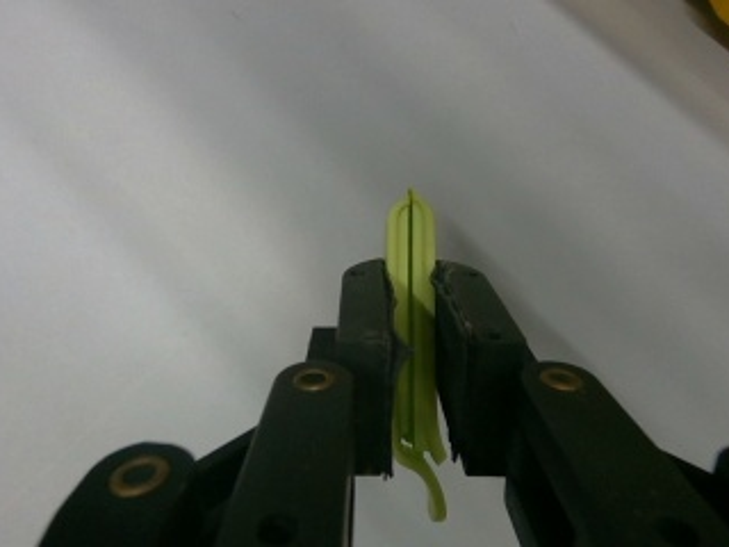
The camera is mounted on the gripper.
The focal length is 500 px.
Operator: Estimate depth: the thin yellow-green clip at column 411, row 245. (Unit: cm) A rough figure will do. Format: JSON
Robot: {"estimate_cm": 8}
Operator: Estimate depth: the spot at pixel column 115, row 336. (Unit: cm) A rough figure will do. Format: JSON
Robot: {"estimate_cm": 14}
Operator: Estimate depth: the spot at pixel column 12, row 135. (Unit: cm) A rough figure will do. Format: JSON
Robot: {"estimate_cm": 16}
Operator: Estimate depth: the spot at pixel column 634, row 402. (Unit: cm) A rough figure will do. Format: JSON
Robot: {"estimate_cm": 14}
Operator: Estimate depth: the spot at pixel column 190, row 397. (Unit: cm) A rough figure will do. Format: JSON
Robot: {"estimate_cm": 14}
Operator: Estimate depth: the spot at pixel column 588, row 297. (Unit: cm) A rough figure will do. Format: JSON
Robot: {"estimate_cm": 14}
